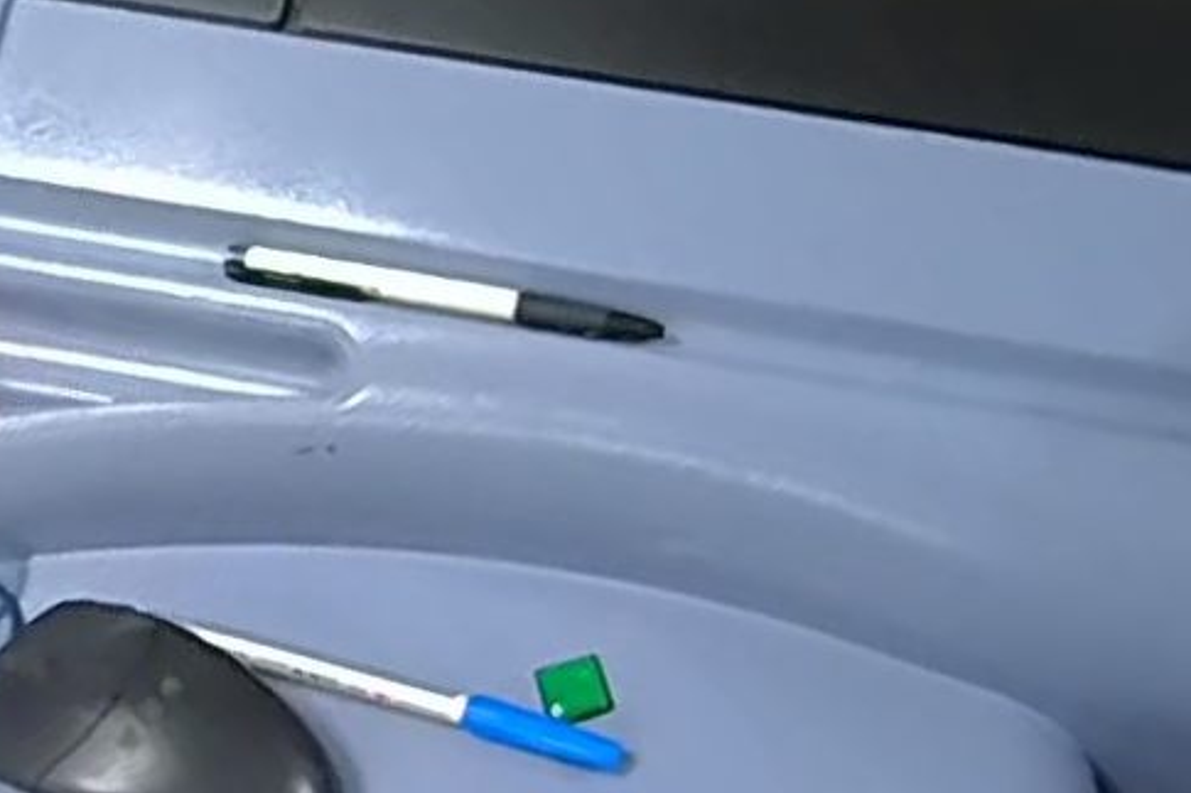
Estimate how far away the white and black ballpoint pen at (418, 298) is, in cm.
49.1
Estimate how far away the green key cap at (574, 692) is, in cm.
49.1
